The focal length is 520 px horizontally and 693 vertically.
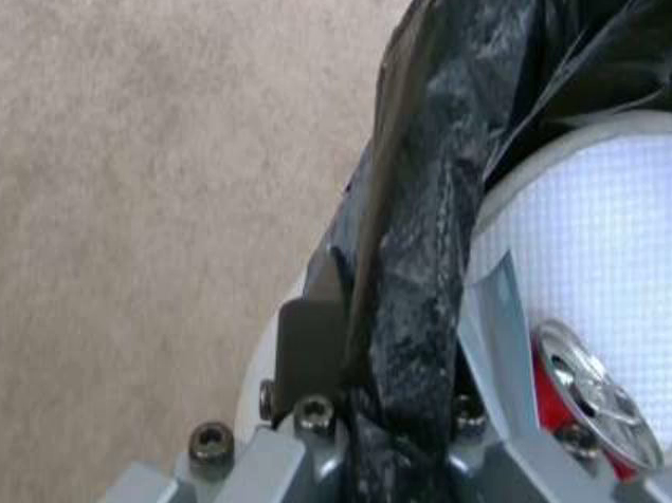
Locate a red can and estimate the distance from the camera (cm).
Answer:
(596,409), 17.9 cm

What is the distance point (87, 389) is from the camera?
388 mm

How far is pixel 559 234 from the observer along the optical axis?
20.0cm

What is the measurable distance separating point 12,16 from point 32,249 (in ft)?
0.606

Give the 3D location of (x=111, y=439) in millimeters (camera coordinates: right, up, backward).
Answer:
(-172, -108, -384)

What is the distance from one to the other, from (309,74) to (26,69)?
0.965ft

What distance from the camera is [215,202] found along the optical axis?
49.8cm

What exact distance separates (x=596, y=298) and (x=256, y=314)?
0.327 meters

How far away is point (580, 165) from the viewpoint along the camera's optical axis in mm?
198

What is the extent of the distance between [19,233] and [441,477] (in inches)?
16.50

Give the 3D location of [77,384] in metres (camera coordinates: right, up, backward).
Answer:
(-0.199, -0.077, -0.386)

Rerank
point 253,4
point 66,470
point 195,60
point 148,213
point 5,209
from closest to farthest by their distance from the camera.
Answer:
point 66,470 → point 5,209 → point 148,213 → point 195,60 → point 253,4

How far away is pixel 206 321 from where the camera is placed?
0.452m

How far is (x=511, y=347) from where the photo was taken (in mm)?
175

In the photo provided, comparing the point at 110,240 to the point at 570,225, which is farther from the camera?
the point at 110,240

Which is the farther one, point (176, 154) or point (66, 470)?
point (176, 154)

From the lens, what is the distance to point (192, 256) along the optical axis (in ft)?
1.534

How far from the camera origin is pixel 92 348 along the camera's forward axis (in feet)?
1.314
